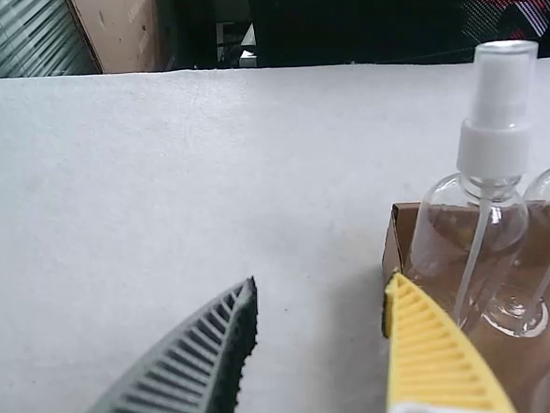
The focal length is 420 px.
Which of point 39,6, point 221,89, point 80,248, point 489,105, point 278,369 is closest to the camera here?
point 489,105

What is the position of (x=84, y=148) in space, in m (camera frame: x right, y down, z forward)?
(-0.160, -0.049, 0.360)

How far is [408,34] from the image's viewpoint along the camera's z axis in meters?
0.575

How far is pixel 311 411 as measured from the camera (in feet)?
0.671

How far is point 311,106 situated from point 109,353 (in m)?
0.266

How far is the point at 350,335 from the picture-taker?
0.231 m

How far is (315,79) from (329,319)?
0.867 ft

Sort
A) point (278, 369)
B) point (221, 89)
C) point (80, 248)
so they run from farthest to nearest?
point (221, 89), point (80, 248), point (278, 369)

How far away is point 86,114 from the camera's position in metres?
0.395

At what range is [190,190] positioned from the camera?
0.318 metres

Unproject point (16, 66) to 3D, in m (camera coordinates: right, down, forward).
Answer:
(-0.514, -0.277, 0.855)

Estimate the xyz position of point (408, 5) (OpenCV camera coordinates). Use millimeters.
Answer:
(170, -256, 540)

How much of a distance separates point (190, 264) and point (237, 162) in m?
0.103

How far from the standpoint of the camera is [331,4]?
0.548m

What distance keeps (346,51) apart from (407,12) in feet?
0.306

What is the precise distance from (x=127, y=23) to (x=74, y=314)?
1080 millimetres

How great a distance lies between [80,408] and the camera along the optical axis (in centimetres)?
21.1

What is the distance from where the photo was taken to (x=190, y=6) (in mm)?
1507

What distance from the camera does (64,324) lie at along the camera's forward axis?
244mm

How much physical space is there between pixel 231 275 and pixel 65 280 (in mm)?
103

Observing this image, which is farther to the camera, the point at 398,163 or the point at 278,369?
the point at 398,163

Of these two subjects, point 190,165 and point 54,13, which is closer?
point 190,165

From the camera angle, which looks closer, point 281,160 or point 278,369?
point 278,369
